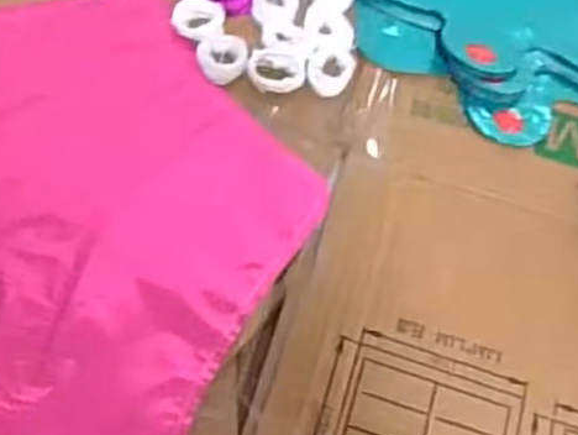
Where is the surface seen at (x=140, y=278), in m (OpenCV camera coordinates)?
(-0.067, 0.027, 0.356)

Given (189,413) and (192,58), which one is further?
(192,58)

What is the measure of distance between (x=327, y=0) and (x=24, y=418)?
271 mm

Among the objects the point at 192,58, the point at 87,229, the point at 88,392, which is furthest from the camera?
the point at 192,58

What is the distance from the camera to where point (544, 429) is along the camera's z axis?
13.85 inches

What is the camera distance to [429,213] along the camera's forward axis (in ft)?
1.285

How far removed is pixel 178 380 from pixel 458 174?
0.171 meters

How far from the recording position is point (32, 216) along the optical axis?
37.0 cm

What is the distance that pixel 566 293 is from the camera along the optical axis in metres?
0.380

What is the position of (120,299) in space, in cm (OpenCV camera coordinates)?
(-7.5, 3.6, 35.0)

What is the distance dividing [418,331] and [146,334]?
0.121 meters

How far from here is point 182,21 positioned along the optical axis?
0.425 metres

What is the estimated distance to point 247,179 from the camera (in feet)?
1.253

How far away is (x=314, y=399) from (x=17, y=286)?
140mm

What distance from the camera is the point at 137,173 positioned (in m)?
0.382

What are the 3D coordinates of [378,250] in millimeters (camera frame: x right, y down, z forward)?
(41, 15, 380)

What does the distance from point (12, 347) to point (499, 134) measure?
258 millimetres

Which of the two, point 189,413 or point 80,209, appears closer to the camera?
point 189,413

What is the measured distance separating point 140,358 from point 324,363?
0.080m

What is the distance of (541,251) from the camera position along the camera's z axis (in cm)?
38.9

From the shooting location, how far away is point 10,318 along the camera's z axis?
0.341m

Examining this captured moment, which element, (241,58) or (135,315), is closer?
(135,315)

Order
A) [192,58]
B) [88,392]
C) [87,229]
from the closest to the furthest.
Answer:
1. [88,392]
2. [87,229]
3. [192,58]
